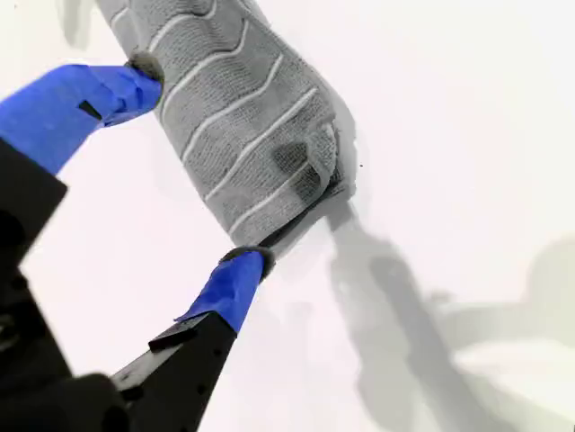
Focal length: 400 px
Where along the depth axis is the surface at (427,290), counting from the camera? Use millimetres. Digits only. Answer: 202
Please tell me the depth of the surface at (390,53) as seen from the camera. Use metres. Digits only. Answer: 0.181
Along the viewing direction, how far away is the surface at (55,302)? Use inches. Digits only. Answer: 15.6
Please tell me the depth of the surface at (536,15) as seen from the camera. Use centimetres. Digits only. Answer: 15.2
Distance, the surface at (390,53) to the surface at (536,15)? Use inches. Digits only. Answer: 2.2
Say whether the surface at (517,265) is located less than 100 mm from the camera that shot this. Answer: No.
